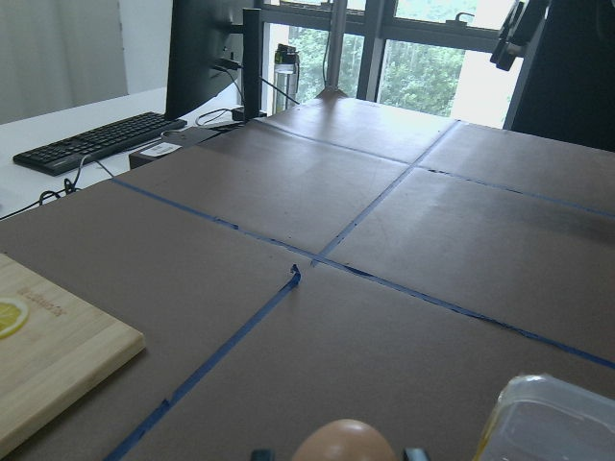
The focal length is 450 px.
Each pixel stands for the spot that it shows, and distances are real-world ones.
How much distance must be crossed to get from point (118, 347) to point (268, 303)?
0.537ft

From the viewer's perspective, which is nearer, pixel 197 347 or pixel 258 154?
pixel 197 347

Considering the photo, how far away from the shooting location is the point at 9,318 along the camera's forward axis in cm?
42.4

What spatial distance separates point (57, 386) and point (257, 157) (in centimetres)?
61.1

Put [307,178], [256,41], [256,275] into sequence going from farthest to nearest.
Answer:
[256,41] > [307,178] > [256,275]

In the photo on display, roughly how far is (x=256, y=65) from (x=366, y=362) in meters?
0.865

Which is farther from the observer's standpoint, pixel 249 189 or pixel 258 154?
pixel 258 154

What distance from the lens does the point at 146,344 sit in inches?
17.22

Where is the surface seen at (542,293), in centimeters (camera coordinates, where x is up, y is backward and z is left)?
(-7.6, -56.3, -29.6)

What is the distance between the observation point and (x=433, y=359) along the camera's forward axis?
45.0cm

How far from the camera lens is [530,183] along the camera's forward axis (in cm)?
87.6

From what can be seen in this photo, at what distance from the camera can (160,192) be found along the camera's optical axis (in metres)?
0.726

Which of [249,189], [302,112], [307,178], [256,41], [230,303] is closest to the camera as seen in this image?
[230,303]

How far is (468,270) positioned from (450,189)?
10.57 inches

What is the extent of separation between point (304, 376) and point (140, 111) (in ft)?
4.147

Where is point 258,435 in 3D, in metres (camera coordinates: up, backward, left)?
(-0.163, -0.361, 0.040)

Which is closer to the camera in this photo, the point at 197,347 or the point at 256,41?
the point at 197,347

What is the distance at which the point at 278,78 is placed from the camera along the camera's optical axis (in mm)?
1354

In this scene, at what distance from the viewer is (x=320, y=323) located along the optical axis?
48.4 centimetres

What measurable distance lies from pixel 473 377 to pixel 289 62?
1139 millimetres

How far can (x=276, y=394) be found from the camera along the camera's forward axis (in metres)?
0.397

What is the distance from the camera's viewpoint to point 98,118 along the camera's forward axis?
1.345 meters

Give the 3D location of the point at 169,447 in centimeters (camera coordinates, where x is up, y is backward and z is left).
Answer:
(-16.5, -34.5, 10.7)
